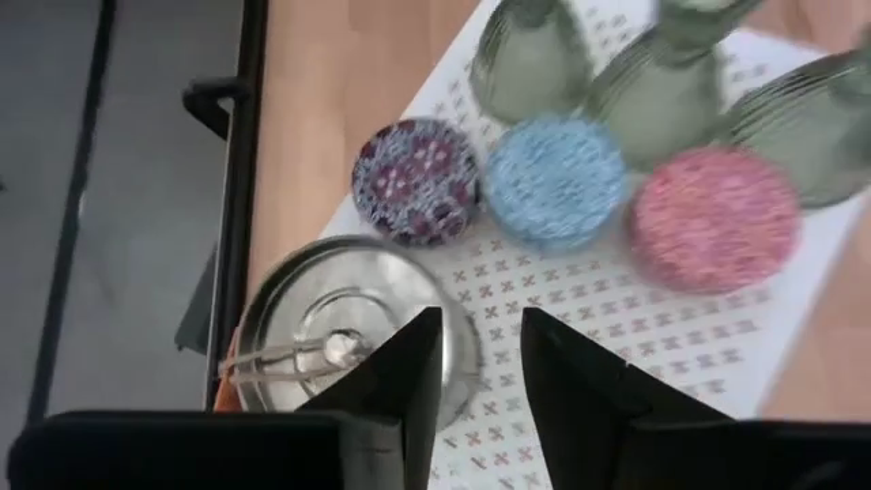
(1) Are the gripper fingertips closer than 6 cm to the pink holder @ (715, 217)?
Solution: No.
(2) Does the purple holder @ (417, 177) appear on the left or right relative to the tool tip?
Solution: Left.
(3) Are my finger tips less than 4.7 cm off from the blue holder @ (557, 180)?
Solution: No.
